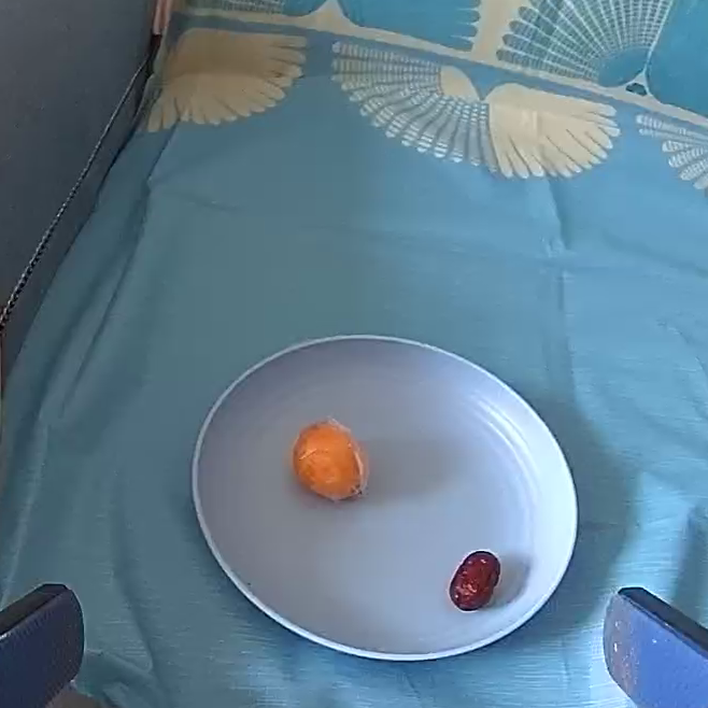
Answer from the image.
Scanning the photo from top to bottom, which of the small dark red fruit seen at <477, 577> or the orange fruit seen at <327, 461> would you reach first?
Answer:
The orange fruit
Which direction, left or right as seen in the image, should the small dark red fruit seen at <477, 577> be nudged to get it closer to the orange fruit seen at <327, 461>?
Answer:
Left
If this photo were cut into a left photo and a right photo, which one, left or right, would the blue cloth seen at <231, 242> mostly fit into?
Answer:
Left
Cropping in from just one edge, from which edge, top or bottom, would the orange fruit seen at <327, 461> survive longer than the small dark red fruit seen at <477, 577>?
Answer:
Bottom
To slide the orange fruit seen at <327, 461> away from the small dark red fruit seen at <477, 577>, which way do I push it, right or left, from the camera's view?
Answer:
Left
